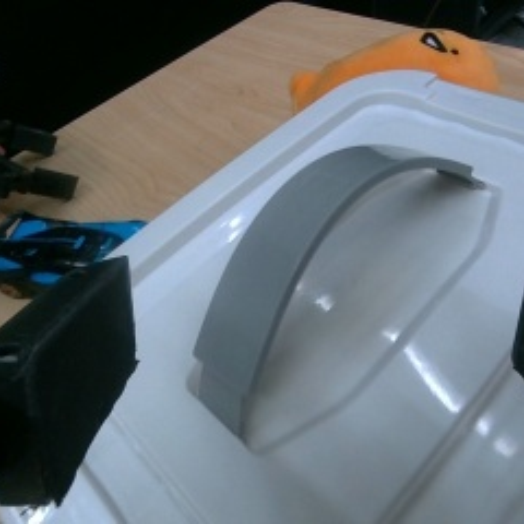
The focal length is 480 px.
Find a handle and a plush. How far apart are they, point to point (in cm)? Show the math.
Handle: pixel (298, 217), depth ≈ 13.3 cm
Plush: pixel (439, 51), depth ≈ 31.5 cm
Offset in the image plane ≈ 16.4 cm
Depth offset = 31.5 − 13.3 = 18.2 cm
Straight-line distance = √(offset in the image plane² + depth offset²) = √(16.4² + 18.2²) = 24.5 cm
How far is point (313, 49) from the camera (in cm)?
55.5
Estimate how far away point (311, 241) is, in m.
0.125
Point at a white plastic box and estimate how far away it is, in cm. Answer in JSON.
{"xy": [405, 433], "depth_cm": 12.9}
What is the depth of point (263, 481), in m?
0.129
